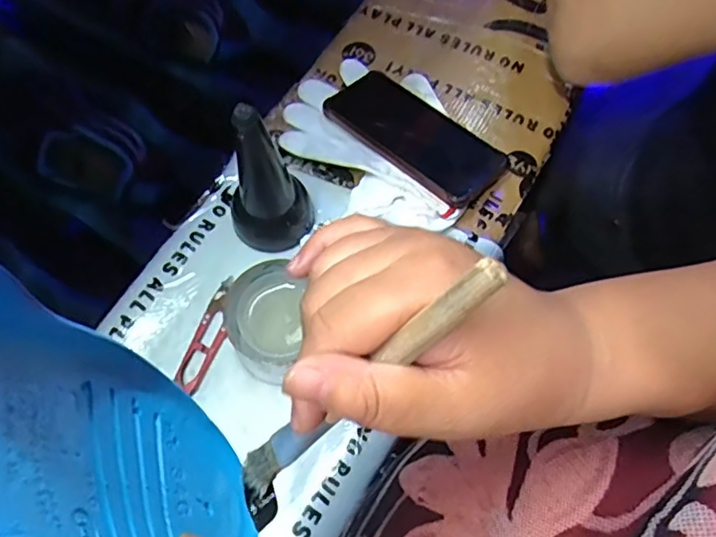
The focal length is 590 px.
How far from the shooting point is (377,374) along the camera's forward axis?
19.3cm

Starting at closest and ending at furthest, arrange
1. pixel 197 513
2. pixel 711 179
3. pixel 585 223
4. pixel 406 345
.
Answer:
pixel 406 345, pixel 197 513, pixel 711 179, pixel 585 223

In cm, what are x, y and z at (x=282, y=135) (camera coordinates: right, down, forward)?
(-7.1, -12.5, 55.3)

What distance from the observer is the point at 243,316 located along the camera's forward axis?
16.88 inches

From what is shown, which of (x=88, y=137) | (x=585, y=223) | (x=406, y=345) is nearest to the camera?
(x=406, y=345)

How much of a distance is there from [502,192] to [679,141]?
0.869 feet

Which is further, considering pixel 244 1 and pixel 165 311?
pixel 244 1

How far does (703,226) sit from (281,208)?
1.679ft

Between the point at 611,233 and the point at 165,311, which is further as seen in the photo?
the point at 611,233

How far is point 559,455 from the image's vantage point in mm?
270

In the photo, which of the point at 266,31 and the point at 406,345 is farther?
the point at 266,31

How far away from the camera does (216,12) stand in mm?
658

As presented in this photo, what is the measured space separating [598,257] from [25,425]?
0.726 m

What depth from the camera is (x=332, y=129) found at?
55.7 centimetres

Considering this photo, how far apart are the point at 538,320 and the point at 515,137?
0.403m

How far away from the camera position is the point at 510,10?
0.657 m

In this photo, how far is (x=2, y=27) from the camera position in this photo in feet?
3.366

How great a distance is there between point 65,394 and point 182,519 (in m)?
0.073

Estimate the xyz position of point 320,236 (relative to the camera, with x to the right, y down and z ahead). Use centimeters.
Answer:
(-1.7, -1.4, 26.1)

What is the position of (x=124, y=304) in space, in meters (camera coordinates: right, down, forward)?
(-0.190, 0.029, 0.478)

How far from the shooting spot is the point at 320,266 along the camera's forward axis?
23.8cm

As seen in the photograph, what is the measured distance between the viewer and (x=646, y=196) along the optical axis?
0.711m

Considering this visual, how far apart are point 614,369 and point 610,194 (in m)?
0.547
